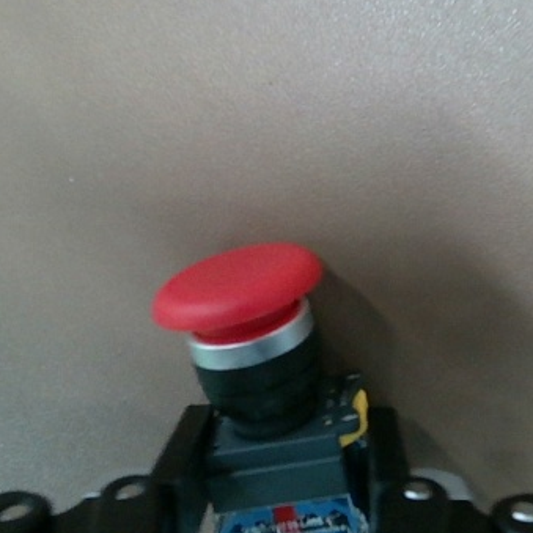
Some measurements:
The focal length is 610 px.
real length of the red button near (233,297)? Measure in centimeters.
The longest visible dimension of the red button near (233,297) is 3.8 cm.

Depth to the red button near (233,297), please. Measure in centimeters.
Measured from the camera, the red button near (233,297) is 12.8 cm away.

